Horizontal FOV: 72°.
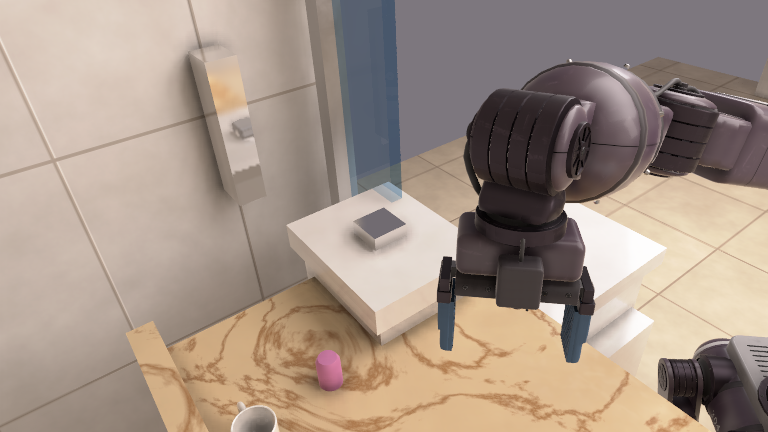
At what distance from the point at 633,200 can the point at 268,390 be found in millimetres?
2591

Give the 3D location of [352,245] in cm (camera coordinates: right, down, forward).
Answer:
(-6.5, 6.1, 109.0)

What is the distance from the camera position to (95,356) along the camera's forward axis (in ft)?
4.37

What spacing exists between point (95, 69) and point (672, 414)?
123.0cm

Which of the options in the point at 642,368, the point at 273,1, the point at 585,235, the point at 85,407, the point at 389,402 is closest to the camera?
the point at 389,402

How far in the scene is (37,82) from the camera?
1001 millimetres

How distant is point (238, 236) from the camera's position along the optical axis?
56.21 inches

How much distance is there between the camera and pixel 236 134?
3.876 ft

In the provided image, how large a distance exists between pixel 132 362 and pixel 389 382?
2.698 feet

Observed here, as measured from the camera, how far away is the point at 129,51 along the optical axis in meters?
1.07

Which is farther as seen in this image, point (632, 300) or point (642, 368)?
point (642, 368)

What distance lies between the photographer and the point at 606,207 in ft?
9.54

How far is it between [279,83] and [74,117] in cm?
45.3

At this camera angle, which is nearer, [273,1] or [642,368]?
[273,1]

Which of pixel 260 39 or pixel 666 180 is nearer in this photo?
pixel 260 39

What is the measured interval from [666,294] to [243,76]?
6.706 feet

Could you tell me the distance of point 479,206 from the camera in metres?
0.41

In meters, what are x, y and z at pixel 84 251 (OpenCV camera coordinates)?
(-0.679, 0.080, 1.197)

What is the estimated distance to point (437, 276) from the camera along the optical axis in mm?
999

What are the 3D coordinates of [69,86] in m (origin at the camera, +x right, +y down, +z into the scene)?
(-0.616, -0.254, 1.035)

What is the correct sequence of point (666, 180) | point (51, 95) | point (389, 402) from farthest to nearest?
point (666, 180) → point (51, 95) → point (389, 402)

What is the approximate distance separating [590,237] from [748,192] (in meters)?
1.96

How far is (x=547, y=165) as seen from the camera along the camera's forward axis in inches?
13.80
